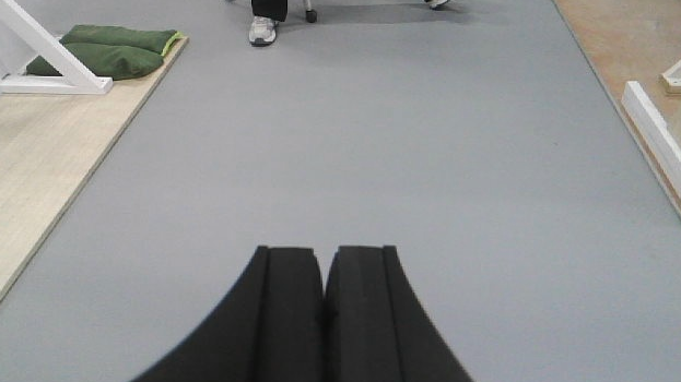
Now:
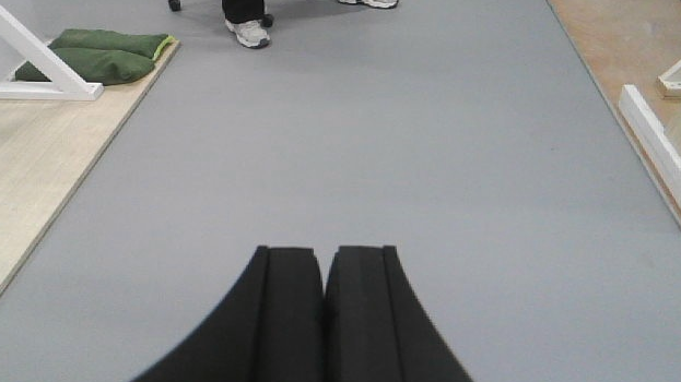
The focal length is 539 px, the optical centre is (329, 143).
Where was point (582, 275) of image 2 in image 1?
[584, 266]
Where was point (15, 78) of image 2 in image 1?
[27, 72]
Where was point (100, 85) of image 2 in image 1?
[109, 80]
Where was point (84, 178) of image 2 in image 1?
[95, 170]
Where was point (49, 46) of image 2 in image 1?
[60, 41]
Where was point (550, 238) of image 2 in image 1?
[553, 230]
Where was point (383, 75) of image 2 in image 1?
[388, 72]
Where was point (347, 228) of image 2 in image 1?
[353, 219]
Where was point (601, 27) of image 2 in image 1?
[605, 25]
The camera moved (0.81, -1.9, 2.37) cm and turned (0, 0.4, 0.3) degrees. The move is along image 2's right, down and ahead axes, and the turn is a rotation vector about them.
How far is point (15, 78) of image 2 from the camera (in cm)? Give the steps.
Same point in image 1: (27, 72)
Lens distortion: small
Without the rotation = (27, 72) rotated by (0, -0.4, -0.3) degrees = (22, 73)
Disparity in x = 22 - 15 = 7 px, too small to triangulate
Depth ~ 195.2 cm
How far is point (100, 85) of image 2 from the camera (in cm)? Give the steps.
Same point in image 1: (109, 80)
Lens distortion: small
Without the rotation = (109, 80) rotated by (0, -0.4, -0.3) degrees = (104, 81)
Disparity in x = 104 - 100 = 4 px, too small to triangulate
Depth ~ 187.3 cm
